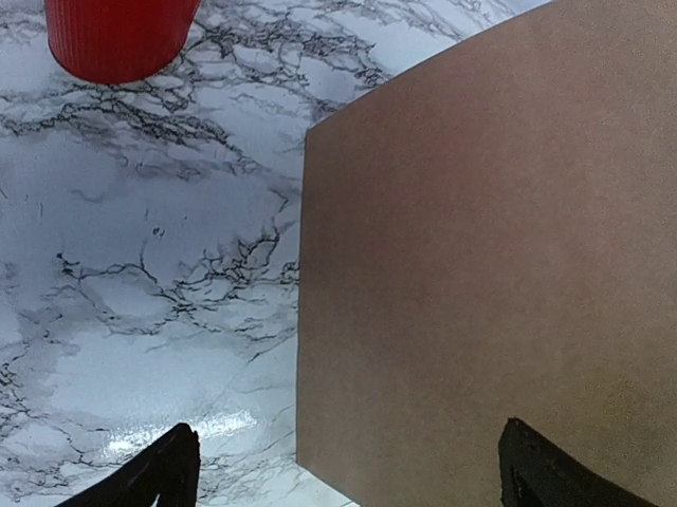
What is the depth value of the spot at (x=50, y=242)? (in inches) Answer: 6.3 inches
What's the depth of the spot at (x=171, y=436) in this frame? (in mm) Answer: 81 millimeters
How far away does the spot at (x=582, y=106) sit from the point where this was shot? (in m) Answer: 0.105 meters
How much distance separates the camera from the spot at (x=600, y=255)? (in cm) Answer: 10.0 centimeters
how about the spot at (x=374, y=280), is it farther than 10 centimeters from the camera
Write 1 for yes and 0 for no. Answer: 1
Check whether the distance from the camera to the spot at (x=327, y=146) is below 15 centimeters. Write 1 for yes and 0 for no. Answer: 0
